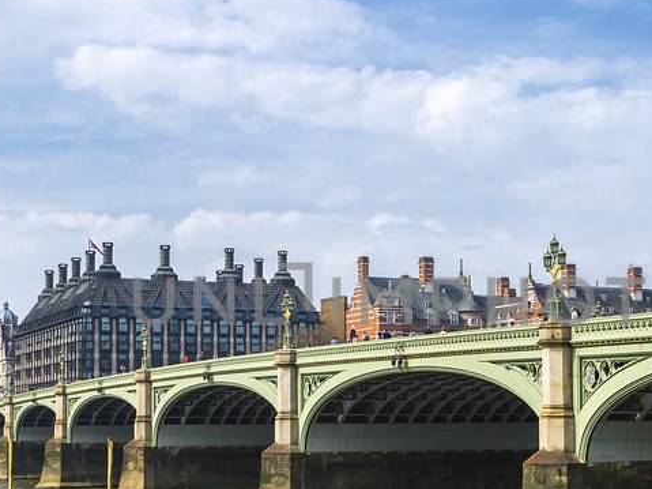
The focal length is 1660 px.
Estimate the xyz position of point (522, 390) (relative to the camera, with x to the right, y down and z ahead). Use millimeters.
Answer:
(5674, 4215, 47679)

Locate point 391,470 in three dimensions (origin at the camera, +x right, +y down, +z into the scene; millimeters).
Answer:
(2584, 8897, 65115)

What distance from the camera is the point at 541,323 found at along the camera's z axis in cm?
4761

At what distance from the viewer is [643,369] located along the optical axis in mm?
42053

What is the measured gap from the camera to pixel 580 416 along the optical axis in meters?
44.9

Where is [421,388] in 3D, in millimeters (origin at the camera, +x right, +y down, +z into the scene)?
(3526, 5325, 61020)

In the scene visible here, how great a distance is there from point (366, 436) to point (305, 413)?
3.75 metres

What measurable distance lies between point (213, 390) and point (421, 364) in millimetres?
27073

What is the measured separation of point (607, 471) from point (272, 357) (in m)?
23.6

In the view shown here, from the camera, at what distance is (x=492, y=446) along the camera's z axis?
68.3 metres

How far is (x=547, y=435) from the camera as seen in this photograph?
45360 mm

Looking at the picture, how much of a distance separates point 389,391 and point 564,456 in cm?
1692

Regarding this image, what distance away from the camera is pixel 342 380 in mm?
59076

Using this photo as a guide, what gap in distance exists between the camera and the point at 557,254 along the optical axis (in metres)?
46.1

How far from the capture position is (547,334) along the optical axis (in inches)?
1795

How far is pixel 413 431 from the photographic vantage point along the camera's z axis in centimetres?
6666

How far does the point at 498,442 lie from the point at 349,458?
770 cm
